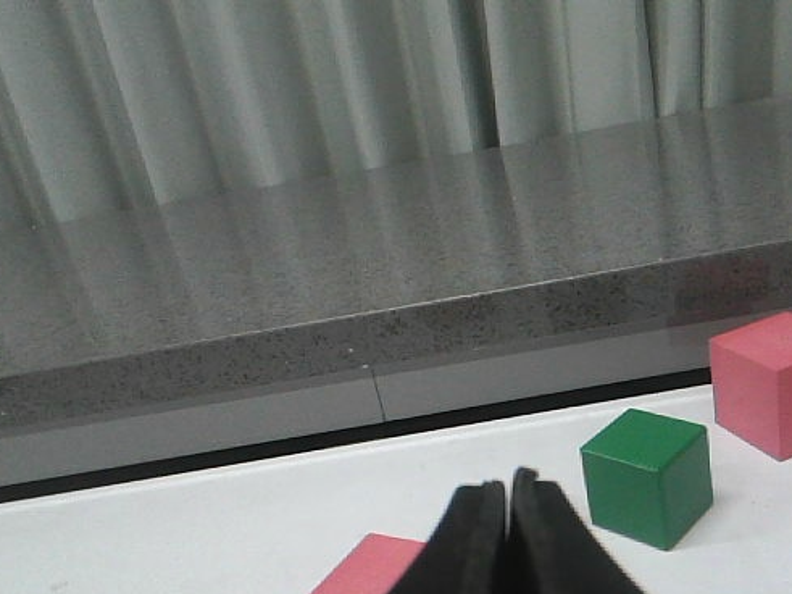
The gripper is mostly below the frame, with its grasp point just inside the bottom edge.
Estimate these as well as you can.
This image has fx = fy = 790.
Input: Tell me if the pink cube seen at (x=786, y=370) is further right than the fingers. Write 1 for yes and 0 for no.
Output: 1
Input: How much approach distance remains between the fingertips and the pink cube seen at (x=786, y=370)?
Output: About 31 centimeters.
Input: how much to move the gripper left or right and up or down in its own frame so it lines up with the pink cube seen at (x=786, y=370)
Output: 16 centimeters right; 9 centimeters down.
